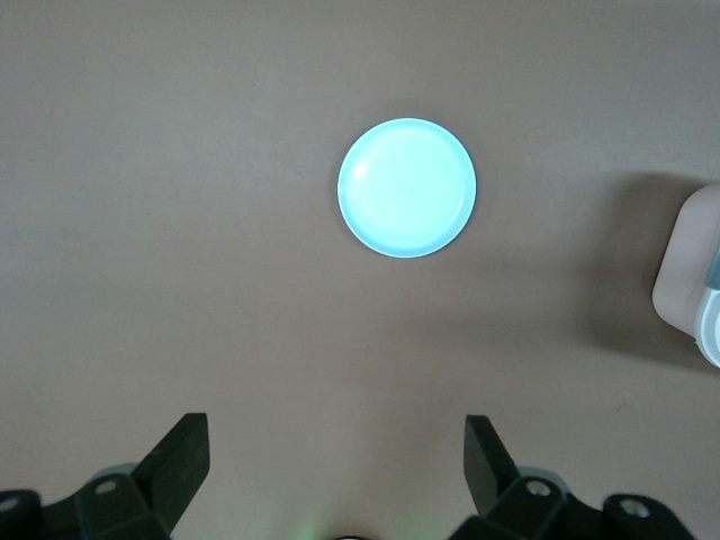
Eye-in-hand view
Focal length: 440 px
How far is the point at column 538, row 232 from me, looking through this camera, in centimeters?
approximately 60.7 cm
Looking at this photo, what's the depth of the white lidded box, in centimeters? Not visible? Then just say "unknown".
approximately 52.0 cm
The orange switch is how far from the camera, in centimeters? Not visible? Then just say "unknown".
unknown
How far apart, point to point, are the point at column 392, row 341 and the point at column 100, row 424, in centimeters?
approximately 49.0 cm
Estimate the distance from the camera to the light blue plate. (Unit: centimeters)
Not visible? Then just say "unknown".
approximately 60.0 cm
